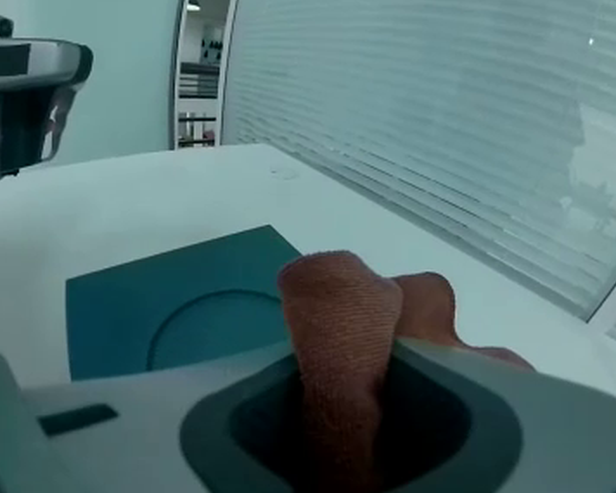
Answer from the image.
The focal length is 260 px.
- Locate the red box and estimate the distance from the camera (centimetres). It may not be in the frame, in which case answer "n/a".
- n/a
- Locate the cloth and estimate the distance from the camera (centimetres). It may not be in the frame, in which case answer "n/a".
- [340, 327], 8 centimeters
